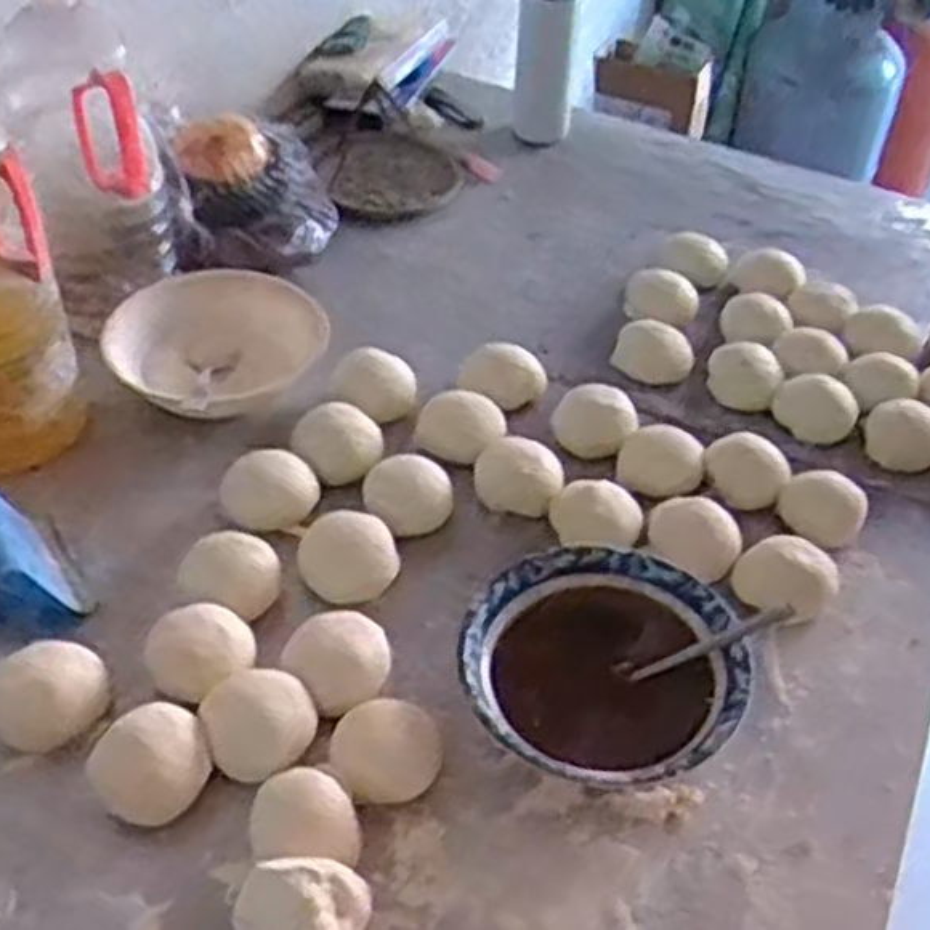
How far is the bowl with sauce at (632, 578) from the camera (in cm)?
71.8
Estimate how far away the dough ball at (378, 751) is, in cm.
67.6
